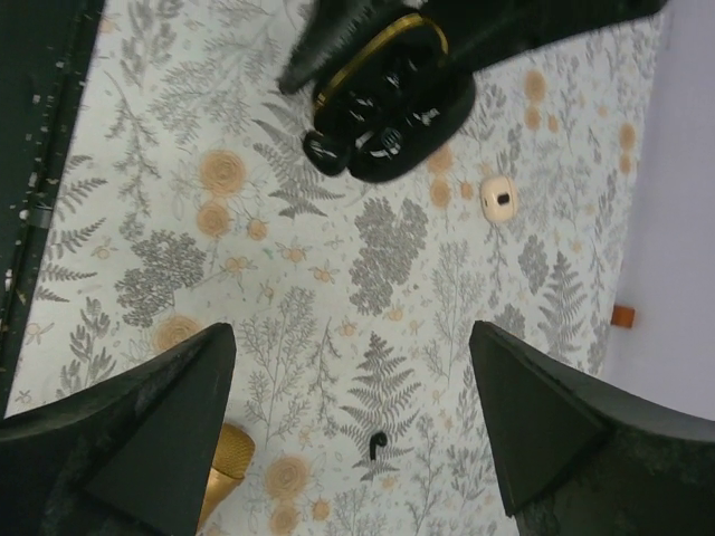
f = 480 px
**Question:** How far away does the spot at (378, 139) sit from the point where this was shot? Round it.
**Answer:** Roughly 17 centimeters.

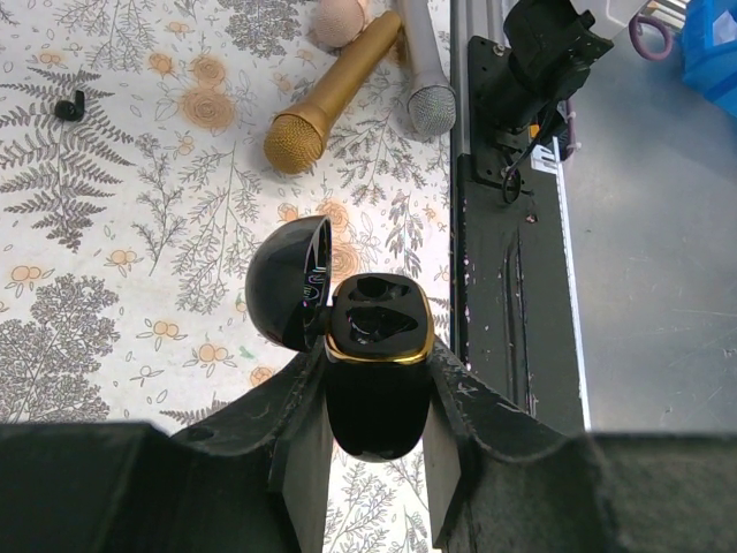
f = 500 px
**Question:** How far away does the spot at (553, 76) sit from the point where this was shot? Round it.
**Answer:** Roughly 44 centimeters.

